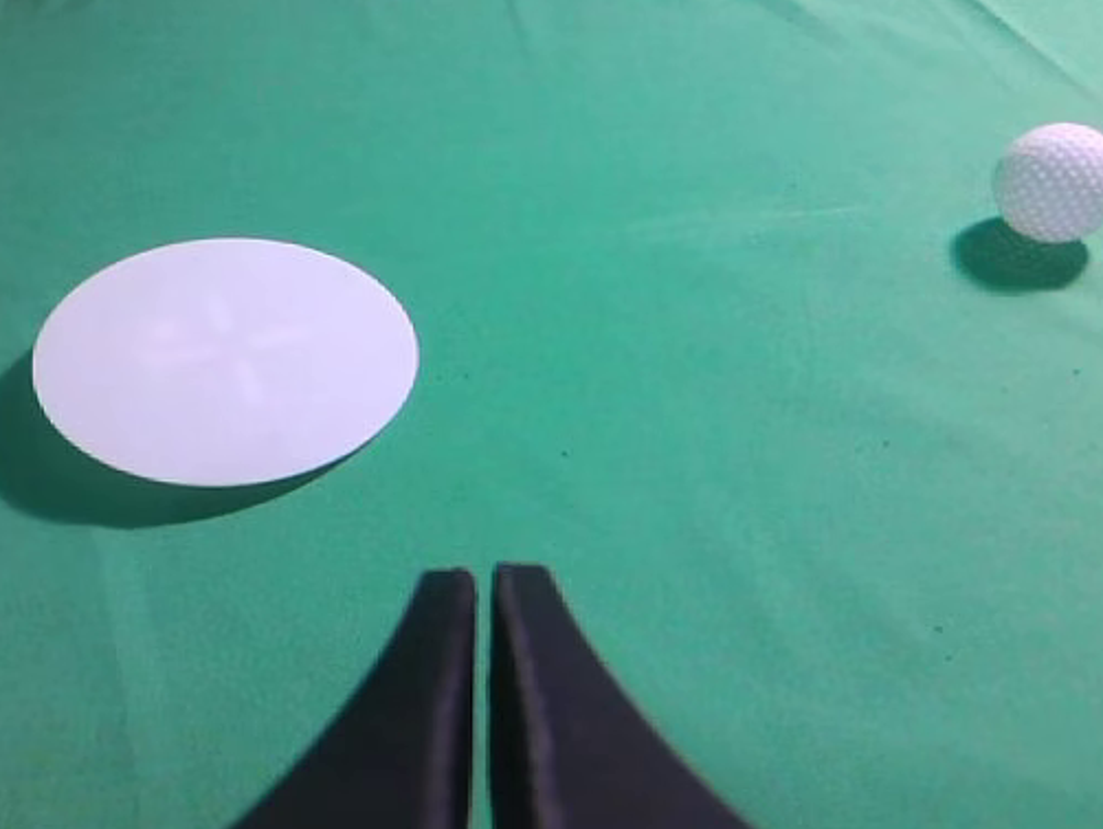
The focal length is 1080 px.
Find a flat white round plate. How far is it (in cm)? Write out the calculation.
Pixel: (223, 361)
Edge pixels: (34, 361), (418, 361)
Span in the image = 418 - 34 = 384 px
Actual span ≈ 11.8 cm
Depth = focal length · actual span / span in the image = 1080 · 11.8 / 384 = 33.2 cm
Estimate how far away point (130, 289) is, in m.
0.364
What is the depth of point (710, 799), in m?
0.075
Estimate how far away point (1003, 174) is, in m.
0.369
